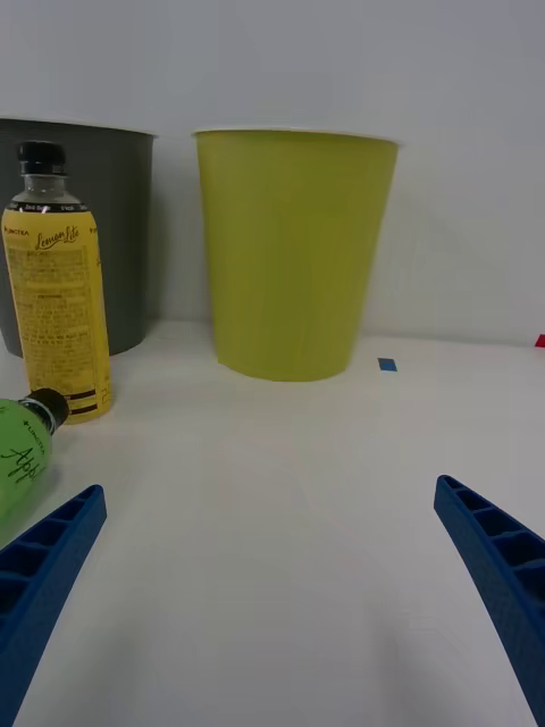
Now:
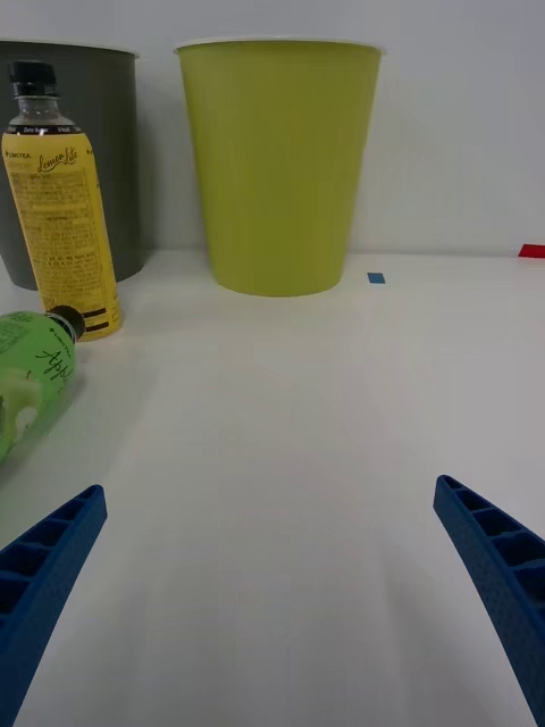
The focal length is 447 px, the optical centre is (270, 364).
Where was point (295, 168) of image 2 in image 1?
[307, 254]
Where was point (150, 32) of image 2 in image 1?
[171, 115]
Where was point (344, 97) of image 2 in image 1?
[361, 187]
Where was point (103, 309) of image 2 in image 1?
[93, 391]
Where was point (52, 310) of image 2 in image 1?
[34, 394]
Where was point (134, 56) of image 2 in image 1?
[153, 137]
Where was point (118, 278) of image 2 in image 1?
[116, 351]
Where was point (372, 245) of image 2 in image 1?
[384, 328]
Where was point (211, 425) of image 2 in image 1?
[196, 544]
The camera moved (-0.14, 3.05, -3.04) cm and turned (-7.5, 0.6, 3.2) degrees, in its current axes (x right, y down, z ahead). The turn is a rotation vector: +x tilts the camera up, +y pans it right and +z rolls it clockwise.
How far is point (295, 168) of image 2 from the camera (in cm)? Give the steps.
Match in image 1: (307, 254)
Lens distortion: small
Without the rotation = (307, 254) rotated by (7.5, -0.6, -3.2) degrees = (296, 188)
Parallax in y = 188 - 168 = 20 px
Pixels from centre = 188 - 364 = -176 px
Depth = (focal length * move down - pixels from centre * move ahead) / parallax = (447 * 3.05 - (-176) * (-3.04)) / 20 = (1363.35 - 535.04) / 20 = 828.31 / 20 = 41.4 cm
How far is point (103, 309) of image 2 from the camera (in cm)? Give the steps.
Match in image 1: (93, 391)
Lens distortion: small
Without the rotation = (93, 391) rotated by (7.5, -0.6, -3.2) degrees = (88, 342)
Parallax in y = 342 - 309 = 33 px
Pixels from centre = 342 - 364 = -22 px
Depth = (focal length * move down - pixels from centre * move ahead) / parallax = (447 * 3.05 - (-22) * (-3.04)) / 33 = (1363.35 - 66.88) / 33 = 1296.47 / 33 = 39.3 cm
